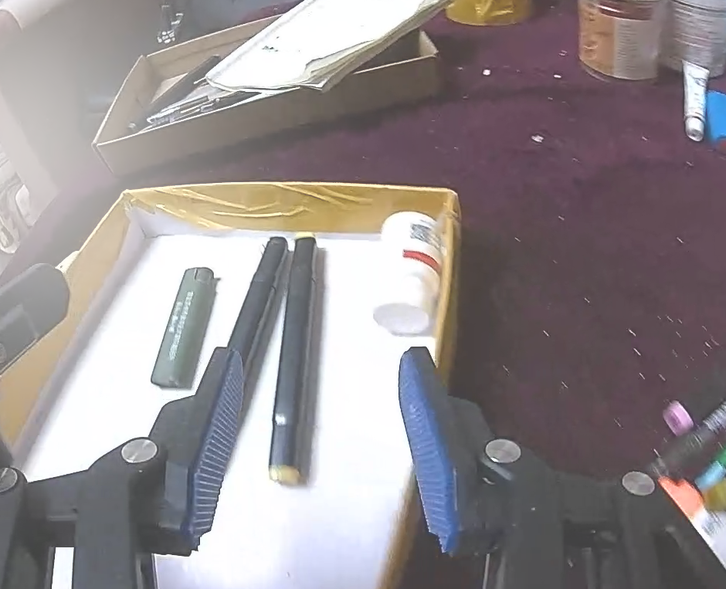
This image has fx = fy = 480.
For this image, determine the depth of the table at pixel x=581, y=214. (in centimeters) 27
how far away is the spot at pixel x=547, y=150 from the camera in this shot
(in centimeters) 30
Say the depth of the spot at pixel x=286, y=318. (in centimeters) 24
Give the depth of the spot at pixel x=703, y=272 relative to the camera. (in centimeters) 22
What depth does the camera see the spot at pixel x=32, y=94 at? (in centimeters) 98
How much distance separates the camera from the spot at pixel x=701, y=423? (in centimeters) 17
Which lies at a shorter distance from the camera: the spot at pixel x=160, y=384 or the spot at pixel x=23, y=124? spot at pixel x=160, y=384
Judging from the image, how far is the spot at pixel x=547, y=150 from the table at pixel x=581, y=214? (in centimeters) 6
